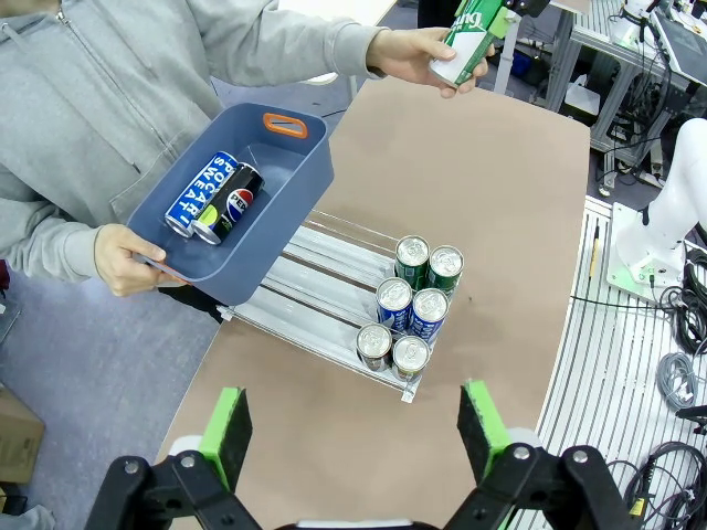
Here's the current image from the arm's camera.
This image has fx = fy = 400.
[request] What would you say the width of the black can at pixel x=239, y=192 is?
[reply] Approx. 0.049 meters.
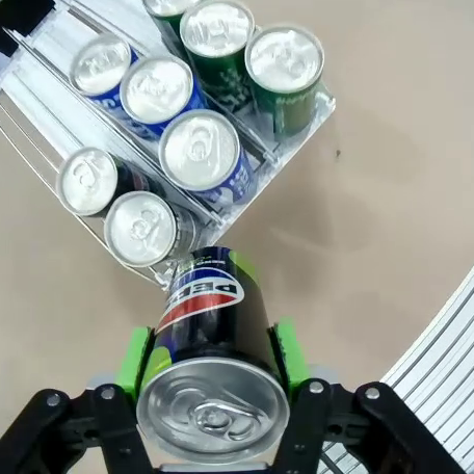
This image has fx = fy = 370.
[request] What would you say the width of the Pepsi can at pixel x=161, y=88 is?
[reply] Approx. 0.052 meters.
